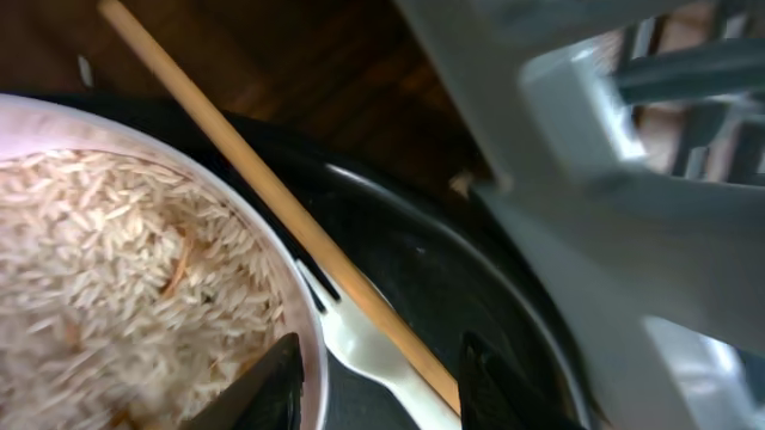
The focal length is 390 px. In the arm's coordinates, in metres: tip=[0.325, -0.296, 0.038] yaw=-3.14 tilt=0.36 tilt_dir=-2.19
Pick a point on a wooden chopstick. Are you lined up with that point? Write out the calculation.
Wooden chopstick: pixel (287, 206)
Spot straight below the gripper: (360, 309)
Error right in the picture ≈ -0.021 m
Error up in the picture ≈ 0.034 m
Picture right, in the arm's axes = (cos(yaw), sin(yaw)) = (cos(-3.14), sin(-3.14)) = (-1.000, -0.002)
Picture up, in the arm's axes = (-sin(yaw), cos(yaw)) = (0.002, -1.000)
Move = error right × picture right + error up × picture up = -0.021 × (-1.000, -0.002) + 0.034 × (0.002, -1.000) = (0.021, -0.034) m
Target = tip + move = (0.325, -0.296) + (0.021, -0.034) = (0.346, -0.330) m
Length of the move = √(0.021² + (-0.034)²) = 0.040 m
Lined up (within 0.02 m)? 0.040 ≥ 0.02, so no
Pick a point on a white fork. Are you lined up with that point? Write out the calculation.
White fork: pixel (366, 357)
Spot straight below the gripper: (360, 309)
Error right in the picture ≈ 0.005 m
Error up in the picture ≈ -0.025 m
Picture right, in the arm's axes = (cos(yaw), sin(yaw)) = (cos(-3.14), sin(-3.14)) = (-1.000, -0.002)
Picture up, in the arm's axes = (-sin(yaw), cos(yaw)) = (0.002, -1.000)
Move = error right × picture right + error up × picture up = 0.005 × (-1.000, -0.002) + (-0.025) × (0.002, -1.000) = (-0.005, 0.025) m
Target = tip + move = (0.325, -0.296) + (-0.005, 0.025) = (0.320, -0.271) m
Length of the move = √((-0.005)² + 0.025²) = 0.025 m
Lined up (within 0.02 m)? 0.025 ≥ 0.02, so no
